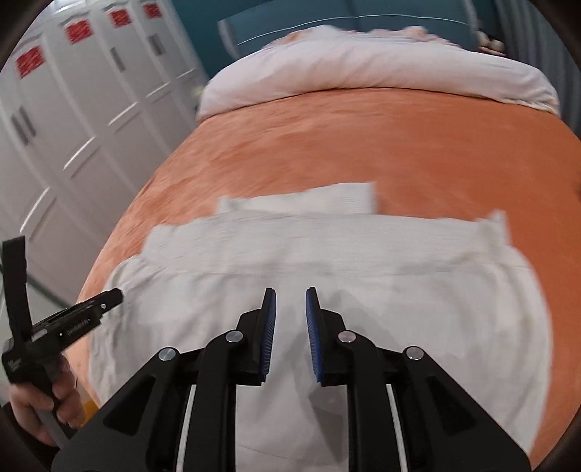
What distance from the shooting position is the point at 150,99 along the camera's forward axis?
1.15 m

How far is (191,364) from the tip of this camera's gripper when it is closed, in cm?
7.5

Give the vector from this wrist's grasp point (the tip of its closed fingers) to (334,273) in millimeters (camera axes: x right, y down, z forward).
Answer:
(34, -7, 45)

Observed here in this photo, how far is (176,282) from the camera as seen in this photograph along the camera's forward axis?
215 millimetres

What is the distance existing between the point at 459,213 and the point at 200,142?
0.81 m

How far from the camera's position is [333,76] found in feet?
2.13

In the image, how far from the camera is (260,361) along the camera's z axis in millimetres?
67

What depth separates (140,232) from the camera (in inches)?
18.07

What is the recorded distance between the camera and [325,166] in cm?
40.3

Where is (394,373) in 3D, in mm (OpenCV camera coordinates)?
(36, 48, 61)

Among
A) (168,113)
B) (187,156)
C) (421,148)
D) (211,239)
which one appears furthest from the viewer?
(168,113)

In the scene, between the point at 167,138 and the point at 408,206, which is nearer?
the point at 408,206

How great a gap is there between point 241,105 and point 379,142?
0.72 meters

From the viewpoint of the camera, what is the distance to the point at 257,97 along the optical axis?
807mm

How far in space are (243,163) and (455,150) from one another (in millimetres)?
472

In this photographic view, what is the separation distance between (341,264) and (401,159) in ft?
0.94

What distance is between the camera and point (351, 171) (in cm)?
37.2

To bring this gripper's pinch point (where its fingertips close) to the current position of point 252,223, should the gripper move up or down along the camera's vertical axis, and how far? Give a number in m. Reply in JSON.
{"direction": "up", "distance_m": 0.050}

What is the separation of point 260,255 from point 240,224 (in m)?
0.06

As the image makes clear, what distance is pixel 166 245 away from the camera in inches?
10.35

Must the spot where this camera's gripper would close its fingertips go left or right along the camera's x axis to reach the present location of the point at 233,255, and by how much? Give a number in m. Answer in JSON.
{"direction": "left", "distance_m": 0.058}

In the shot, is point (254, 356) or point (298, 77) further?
point (298, 77)

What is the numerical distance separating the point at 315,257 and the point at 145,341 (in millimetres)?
197

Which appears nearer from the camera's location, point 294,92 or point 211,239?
point 211,239

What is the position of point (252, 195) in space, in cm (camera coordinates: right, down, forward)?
(-7.1, -7.6, 41.1)

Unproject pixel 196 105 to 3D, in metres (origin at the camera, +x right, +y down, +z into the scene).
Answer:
(-0.842, -1.181, 1.637)

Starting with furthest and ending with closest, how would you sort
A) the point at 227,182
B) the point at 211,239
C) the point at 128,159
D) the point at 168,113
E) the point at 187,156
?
1. the point at 168,113
2. the point at 128,159
3. the point at 187,156
4. the point at 227,182
5. the point at 211,239
